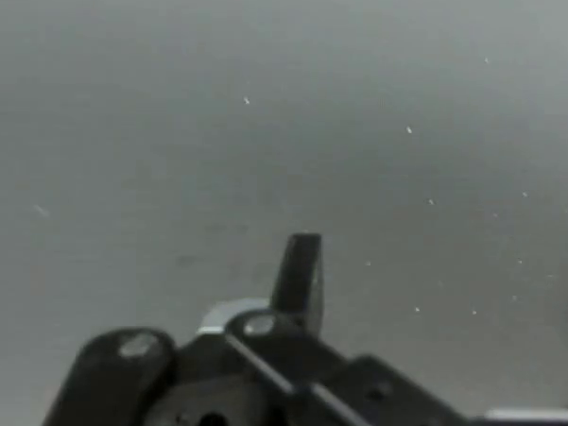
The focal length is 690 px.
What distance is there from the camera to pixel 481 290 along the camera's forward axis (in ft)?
1.768

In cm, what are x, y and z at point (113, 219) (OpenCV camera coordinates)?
(-13.1, 0.5, 56.9)

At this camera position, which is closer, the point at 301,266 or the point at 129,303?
the point at 301,266

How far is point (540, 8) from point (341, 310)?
0.916 feet

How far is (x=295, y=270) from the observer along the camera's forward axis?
13.8 centimetres

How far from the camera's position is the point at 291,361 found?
10.7 centimetres

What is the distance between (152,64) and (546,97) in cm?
28.4

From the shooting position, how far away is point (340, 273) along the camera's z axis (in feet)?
1.818

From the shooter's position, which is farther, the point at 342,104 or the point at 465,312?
the point at 465,312

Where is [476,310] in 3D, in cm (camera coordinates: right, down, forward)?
(15.5, 7.9, 54.6)

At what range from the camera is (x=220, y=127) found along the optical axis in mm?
523

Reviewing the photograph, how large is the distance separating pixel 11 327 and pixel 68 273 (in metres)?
0.078

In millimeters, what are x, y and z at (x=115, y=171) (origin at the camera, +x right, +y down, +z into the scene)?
(-126, -32, 552)

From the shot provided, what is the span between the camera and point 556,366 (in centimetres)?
55.4

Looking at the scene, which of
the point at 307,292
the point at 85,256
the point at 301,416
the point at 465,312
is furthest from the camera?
the point at 85,256

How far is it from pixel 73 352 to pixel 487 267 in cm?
35.7

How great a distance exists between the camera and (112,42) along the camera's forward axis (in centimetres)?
51.2

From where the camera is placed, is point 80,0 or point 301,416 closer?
point 301,416

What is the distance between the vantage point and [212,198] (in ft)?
1.796

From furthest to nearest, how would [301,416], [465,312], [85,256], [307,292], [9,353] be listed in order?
1. [9,353]
2. [85,256]
3. [465,312]
4. [307,292]
5. [301,416]

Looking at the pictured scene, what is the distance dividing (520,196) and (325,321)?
7.40 inches

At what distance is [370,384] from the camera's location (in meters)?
0.093

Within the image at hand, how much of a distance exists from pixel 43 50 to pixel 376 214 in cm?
26.9
